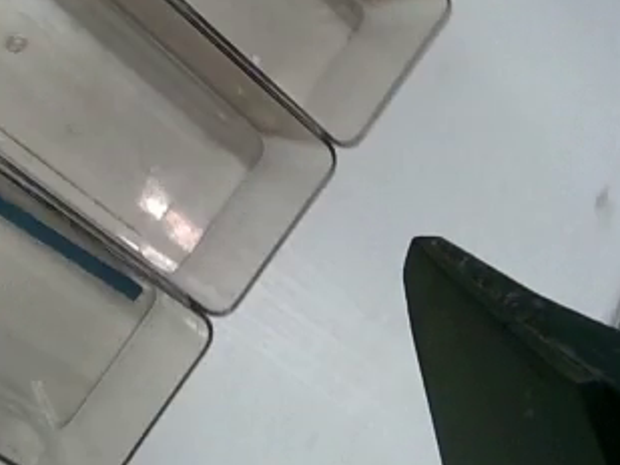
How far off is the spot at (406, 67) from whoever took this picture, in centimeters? The range from the camera to the spot at (406, 67) is 37.2 cm.
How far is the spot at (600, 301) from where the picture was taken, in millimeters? The spot at (600, 301) lies at roughly 460 mm from the camera.
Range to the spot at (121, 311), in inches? The spot at (121, 311) lies at roughly 12.8 in from the camera.
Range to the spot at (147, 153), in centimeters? From the lens, the spot at (147, 153) is about 32.0 cm away.
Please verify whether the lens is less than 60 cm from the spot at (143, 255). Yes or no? yes
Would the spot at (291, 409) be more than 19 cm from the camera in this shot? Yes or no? yes
